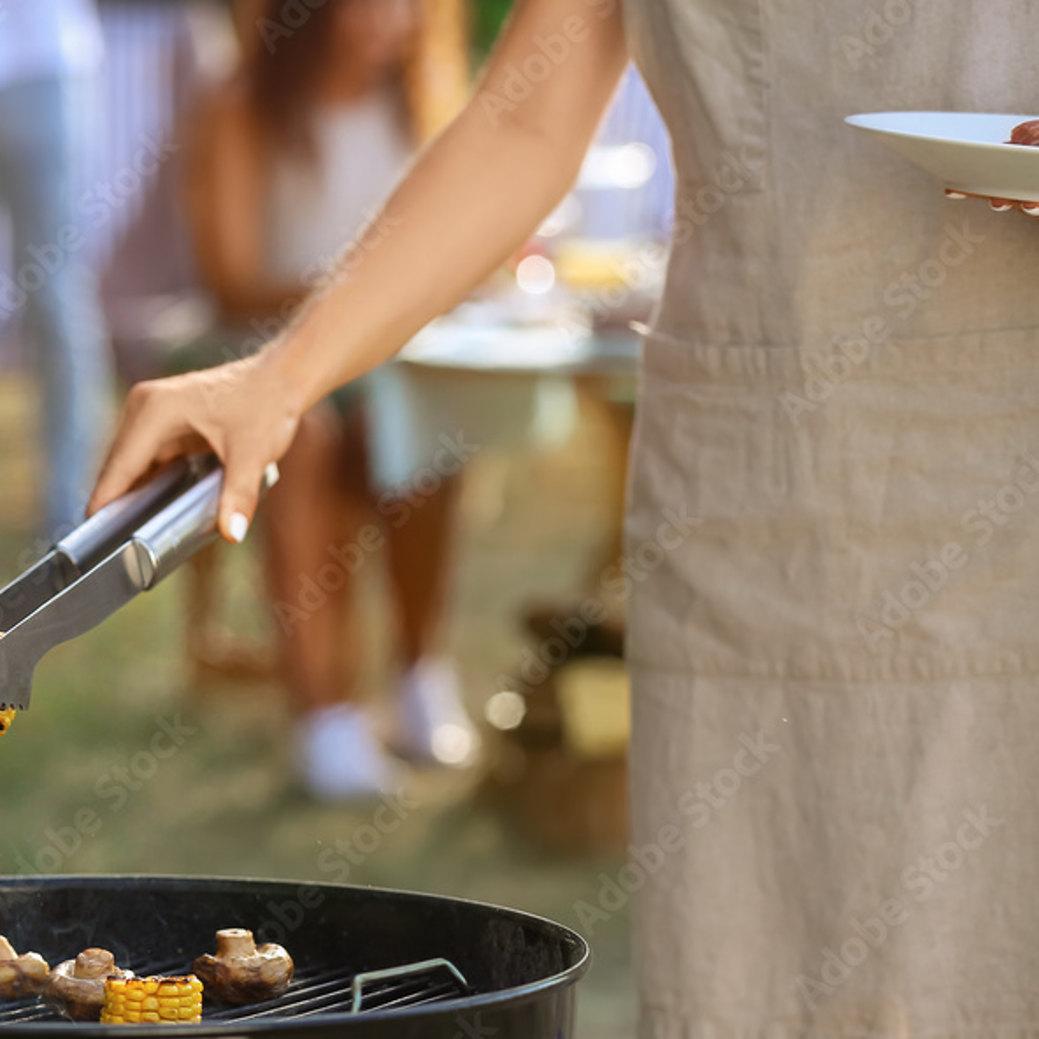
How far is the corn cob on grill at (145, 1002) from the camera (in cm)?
238.6
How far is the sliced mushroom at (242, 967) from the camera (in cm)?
245.8
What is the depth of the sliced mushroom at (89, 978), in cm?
243.0
